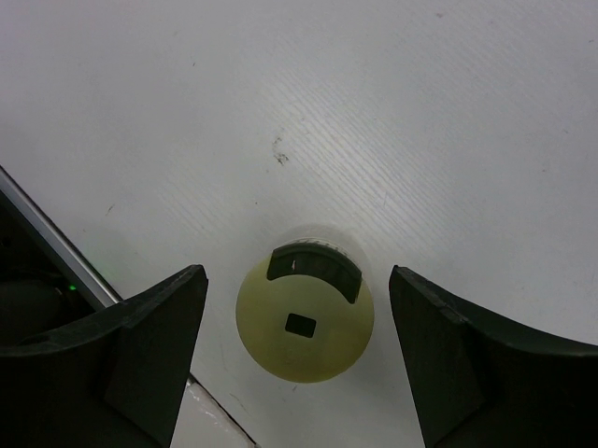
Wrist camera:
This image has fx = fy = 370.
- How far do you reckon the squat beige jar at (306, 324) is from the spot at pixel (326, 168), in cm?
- 12.7 centimeters.
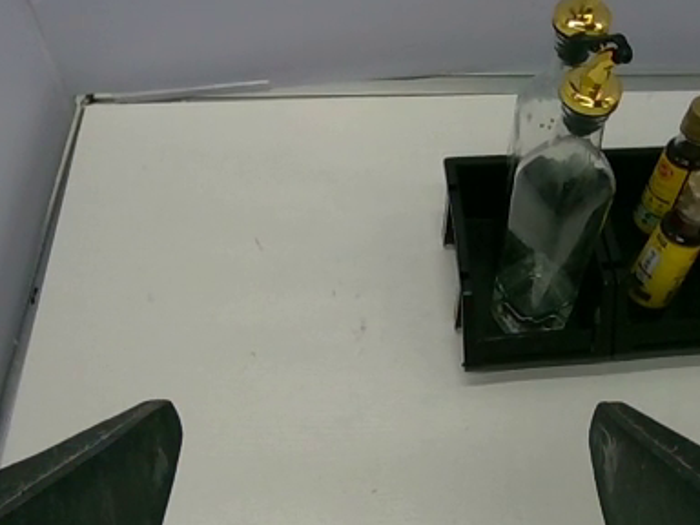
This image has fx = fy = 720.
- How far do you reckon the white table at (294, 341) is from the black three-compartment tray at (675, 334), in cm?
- 31.7 centimeters.
